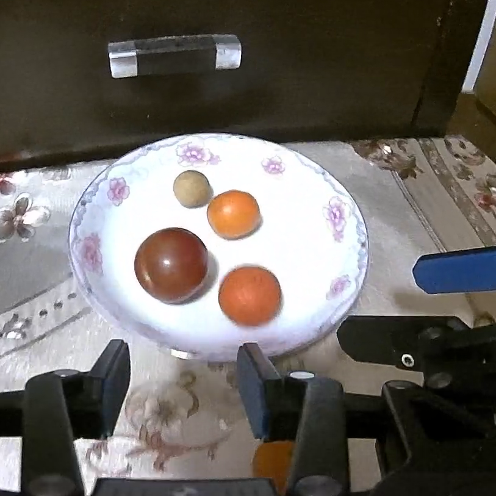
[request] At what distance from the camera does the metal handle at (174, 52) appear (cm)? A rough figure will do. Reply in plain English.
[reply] In camera coordinates, the metal handle at (174, 52) has a depth of 28 centimetres.
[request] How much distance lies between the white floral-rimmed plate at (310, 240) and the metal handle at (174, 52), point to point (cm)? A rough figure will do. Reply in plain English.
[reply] The segment joining the white floral-rimmed plate at (310, 240) and the metal handle at (174, 52) has a length of 15 centimetres.
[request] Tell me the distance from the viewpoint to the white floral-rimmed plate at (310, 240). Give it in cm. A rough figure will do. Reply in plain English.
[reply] The white floral-rimmed plate at (310, 240) appears at a camera distance of 29 centimetres.
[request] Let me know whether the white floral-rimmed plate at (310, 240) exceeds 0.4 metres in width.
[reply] No
